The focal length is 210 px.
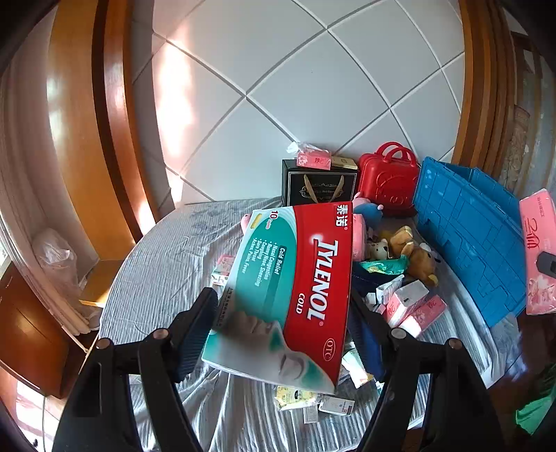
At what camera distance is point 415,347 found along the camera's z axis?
61 mm

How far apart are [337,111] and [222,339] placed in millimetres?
871

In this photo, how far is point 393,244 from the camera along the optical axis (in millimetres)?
521

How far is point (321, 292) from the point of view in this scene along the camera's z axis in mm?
99

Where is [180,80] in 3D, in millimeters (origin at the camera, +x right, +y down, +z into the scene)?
(-360, -577, 575)

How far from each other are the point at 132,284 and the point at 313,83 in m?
0.927

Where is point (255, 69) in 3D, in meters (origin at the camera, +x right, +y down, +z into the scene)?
(-0.081, -0.600, 0.594)

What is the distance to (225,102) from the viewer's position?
0.661 metres

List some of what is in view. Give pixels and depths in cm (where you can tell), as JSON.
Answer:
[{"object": "Tylenol Cold box", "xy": [288, 296], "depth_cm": 10.1}, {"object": "blue plastic crate", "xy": [466, 236]}, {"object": "brown teddy bear", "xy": [417, 257], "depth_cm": 49.0}, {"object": "striped bedsheet", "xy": [167, 271], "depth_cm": 58.0}]

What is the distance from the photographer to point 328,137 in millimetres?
789

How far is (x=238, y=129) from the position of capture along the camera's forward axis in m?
0.738

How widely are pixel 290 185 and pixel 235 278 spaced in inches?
26.70

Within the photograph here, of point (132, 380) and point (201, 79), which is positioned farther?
point (201, 79)

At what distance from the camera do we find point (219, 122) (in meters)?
0.708

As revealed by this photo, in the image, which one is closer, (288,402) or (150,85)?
(288,402)

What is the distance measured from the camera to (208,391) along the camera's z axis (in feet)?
1.050

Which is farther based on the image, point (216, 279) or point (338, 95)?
point (338, 95)

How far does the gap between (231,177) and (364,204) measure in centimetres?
53.6
